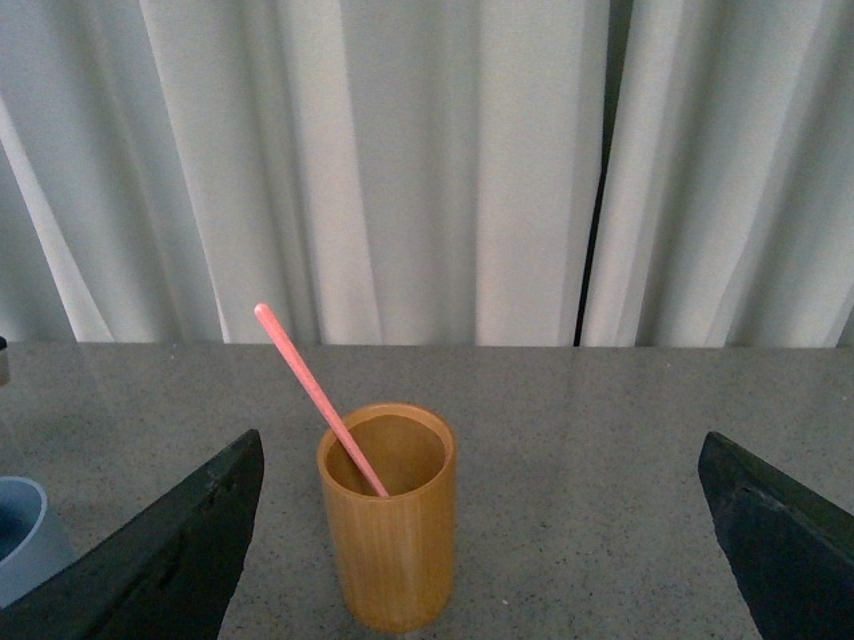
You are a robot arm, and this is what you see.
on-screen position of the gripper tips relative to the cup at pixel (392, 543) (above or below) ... above
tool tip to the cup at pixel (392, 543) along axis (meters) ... 0.12
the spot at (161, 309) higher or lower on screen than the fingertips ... higher
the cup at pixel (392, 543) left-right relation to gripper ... left
